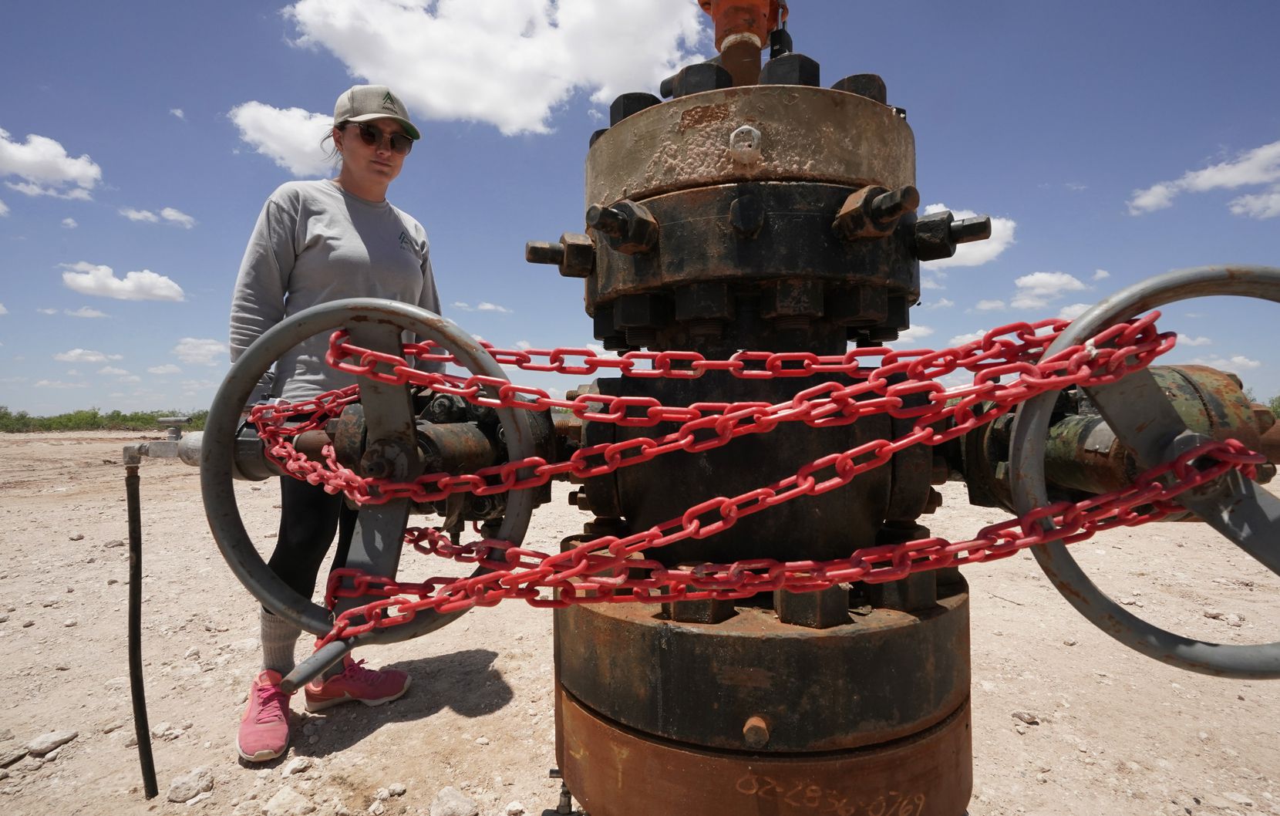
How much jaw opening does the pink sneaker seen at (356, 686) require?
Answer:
~0.11 m
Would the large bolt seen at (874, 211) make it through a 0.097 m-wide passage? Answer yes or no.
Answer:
yes
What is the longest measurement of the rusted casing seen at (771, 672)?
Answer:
~0.50 m
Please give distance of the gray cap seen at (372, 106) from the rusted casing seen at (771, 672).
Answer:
~1.28 m
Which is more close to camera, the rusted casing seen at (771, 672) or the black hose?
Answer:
the rusted casing
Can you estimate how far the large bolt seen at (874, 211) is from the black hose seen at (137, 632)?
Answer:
~1.56 m
